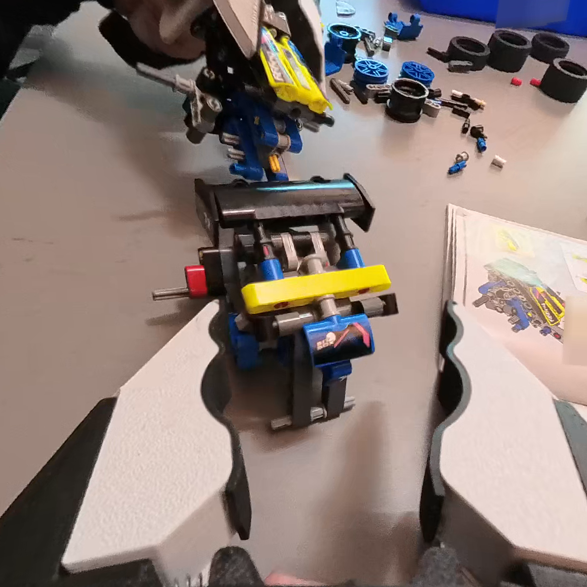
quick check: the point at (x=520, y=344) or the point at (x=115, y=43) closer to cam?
the point at (x=520, y=344)
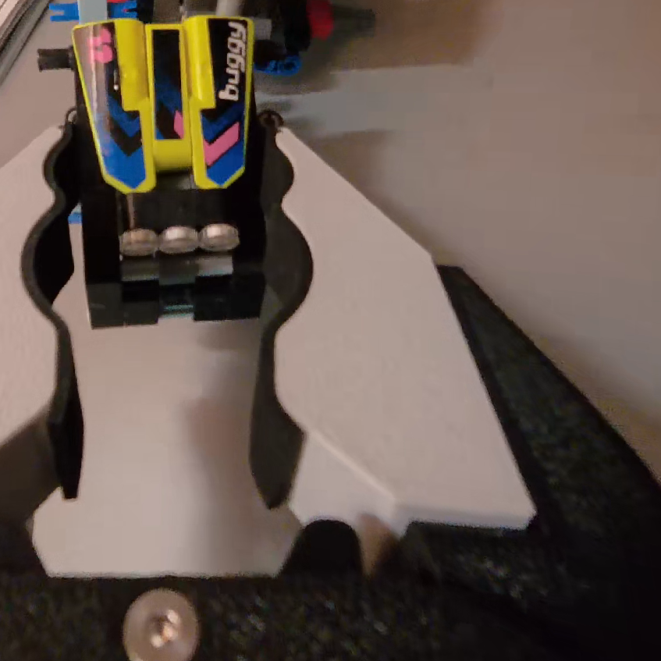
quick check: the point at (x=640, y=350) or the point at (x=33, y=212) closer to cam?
the point at (x=33, y=212)
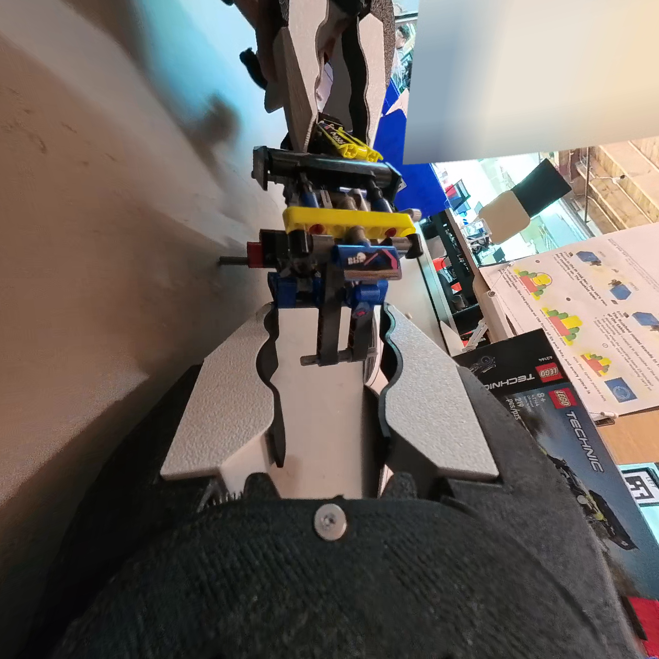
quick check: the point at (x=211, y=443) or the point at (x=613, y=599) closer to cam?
the point at (x=613, y=599)
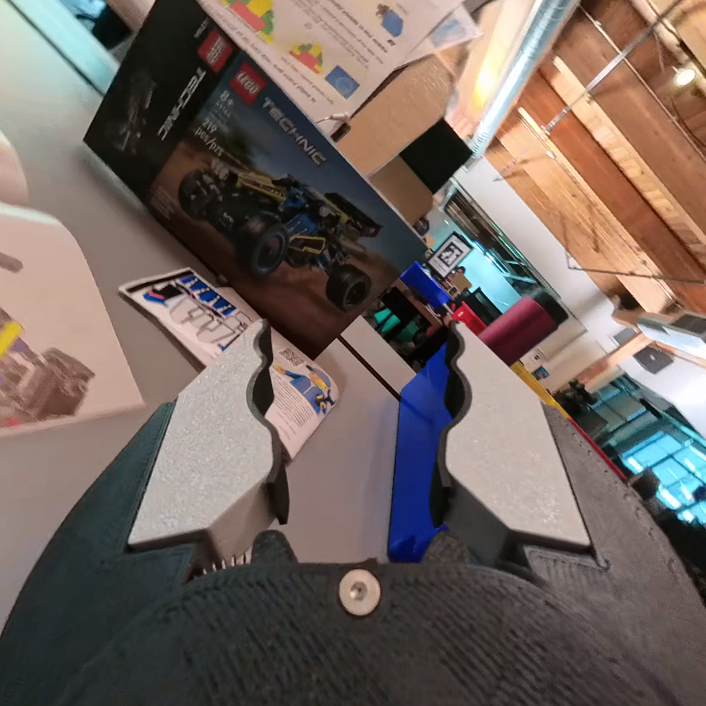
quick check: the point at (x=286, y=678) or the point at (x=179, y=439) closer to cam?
the point at (x=286, y=678)
